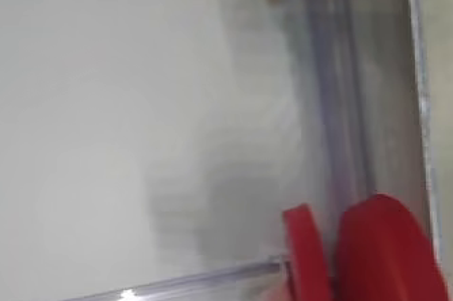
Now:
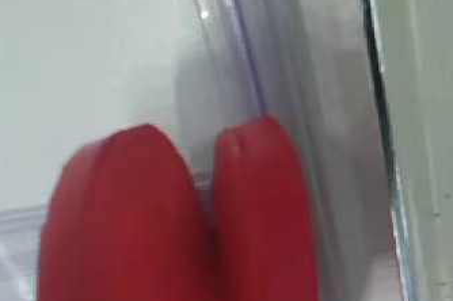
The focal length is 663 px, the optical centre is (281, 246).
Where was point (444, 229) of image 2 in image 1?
[452, 286]
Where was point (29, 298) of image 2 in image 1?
out of view
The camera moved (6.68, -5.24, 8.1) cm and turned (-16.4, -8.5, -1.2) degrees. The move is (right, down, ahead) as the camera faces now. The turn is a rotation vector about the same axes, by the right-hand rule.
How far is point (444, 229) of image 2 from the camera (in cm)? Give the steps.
In image 1: (452, 286)
Lens distortion: small
With the camera's turn undone = (452, 286) rotated by (16.4, 8.5, 1.2) degrees = (569, 95)
Parallax in y = 95 - 229 = -134 px
Pixels from centre = 95 - 246 = -151 px
Depth = (focal length * move down - pixels from centre * move ahead) / parallax = (663 * (-5.24) - (-151) * 8.1) / (-134) = (-3474.12 - (-1223.1)) / (-134) = -2251.02 / (-134) = 16.8 cm
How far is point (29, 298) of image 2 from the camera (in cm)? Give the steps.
In image 1: out of view, so can't triangulate
Estimated depth ≈ 18.8 cm
